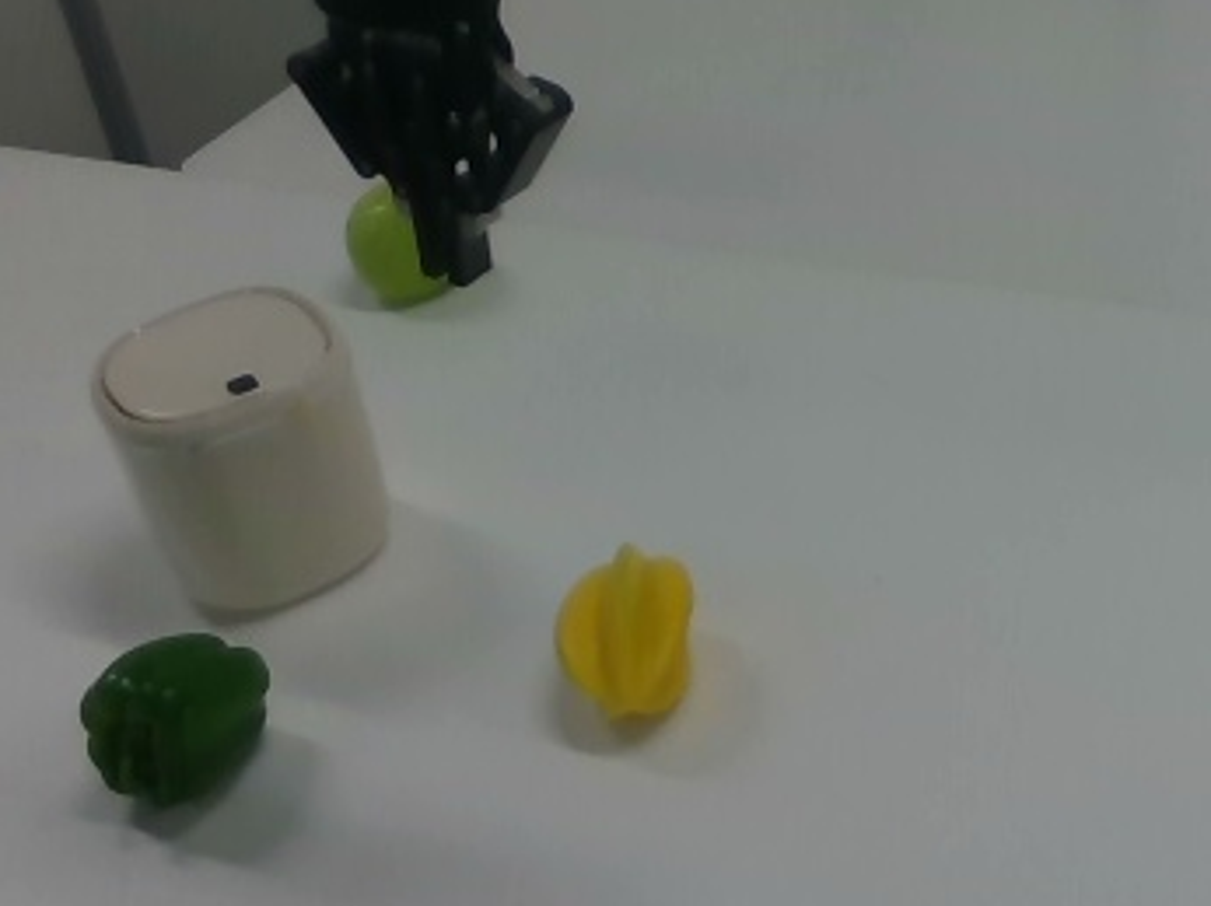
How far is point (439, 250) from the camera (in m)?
0.905
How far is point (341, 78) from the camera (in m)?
0.879
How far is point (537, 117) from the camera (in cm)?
83.0
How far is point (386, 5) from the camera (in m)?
0.804
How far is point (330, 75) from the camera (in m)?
0.881
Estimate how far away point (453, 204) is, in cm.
87.2
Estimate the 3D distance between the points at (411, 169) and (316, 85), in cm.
5.2
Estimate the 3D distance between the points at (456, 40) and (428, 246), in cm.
10.8
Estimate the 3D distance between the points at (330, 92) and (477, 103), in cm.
7.8
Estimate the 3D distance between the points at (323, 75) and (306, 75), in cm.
0.7
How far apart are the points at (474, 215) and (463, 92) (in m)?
0.063
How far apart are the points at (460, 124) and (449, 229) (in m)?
0.052
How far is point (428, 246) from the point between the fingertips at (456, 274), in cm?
1.9
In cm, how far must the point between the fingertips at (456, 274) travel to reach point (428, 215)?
3.1
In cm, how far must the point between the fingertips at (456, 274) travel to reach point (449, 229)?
3.4
